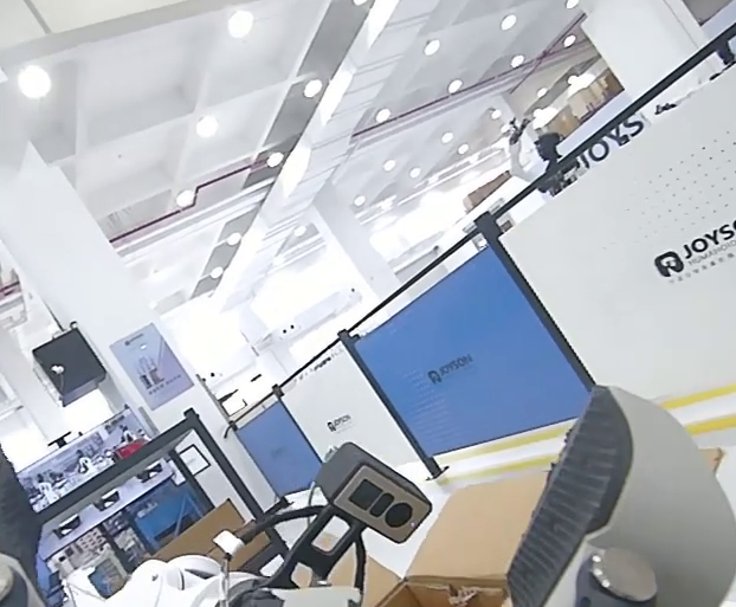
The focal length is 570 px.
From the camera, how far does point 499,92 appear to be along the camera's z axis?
7913 millimetres

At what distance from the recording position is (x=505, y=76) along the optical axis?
26.035 ft

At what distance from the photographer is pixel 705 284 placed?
2.152m

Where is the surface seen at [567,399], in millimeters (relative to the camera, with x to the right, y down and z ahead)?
(918, 493, 2695)

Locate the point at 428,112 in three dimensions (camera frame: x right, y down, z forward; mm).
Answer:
(744, -2276, 7609)

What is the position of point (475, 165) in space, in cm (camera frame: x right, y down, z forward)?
(141.0, -171.1, 806.2)

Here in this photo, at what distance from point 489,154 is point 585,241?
6.029 metres

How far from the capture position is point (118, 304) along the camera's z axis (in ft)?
12.381

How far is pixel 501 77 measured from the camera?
794.3cm

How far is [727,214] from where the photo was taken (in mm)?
2019

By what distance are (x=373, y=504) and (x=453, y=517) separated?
0.279 m

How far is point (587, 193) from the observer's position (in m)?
2.311

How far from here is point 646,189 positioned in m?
2.157

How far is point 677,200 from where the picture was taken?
2104mm
